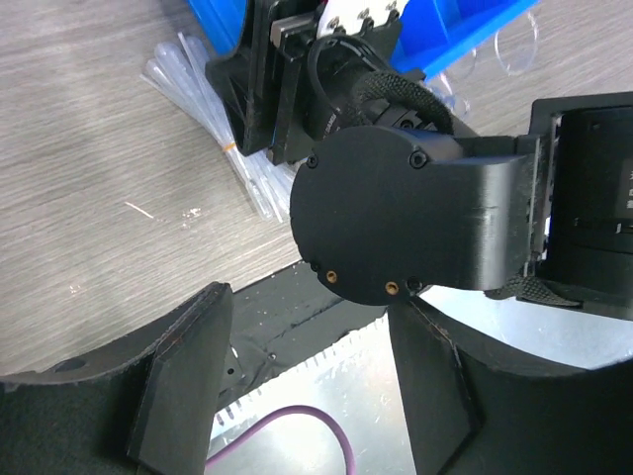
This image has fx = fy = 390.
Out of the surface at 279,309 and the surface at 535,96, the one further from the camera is the surface at 535,96.
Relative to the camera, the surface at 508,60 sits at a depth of 44.0 centimeters.
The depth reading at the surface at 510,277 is 11.3 centimeters.
